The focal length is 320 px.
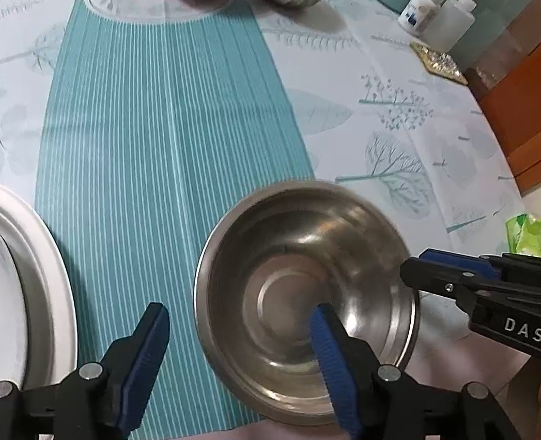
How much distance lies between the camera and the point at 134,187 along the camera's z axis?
0.217 metres

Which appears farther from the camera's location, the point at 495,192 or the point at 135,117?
the point at 495,192

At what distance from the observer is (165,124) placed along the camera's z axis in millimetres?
244

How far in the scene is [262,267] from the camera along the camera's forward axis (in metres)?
0.221

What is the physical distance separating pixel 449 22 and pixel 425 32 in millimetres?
52

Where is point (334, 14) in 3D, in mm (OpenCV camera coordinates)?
(101, -300, 393)

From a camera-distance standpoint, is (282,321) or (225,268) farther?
(282,321)

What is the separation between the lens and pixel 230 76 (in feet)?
0.932

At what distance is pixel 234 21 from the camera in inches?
12.66

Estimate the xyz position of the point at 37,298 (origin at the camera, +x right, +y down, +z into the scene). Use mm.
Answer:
(-141, 48, 153)

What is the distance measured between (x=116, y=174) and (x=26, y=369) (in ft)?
0.499

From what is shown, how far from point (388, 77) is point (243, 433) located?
16.25 inches

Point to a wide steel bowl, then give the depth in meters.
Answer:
(305, 299), 0.224 meters

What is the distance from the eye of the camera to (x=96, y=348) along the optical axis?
170mm

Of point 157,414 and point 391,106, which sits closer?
point 157,414

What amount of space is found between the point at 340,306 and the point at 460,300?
10.1cm

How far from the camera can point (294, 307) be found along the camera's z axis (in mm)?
220

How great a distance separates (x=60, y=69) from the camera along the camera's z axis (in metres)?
0.234
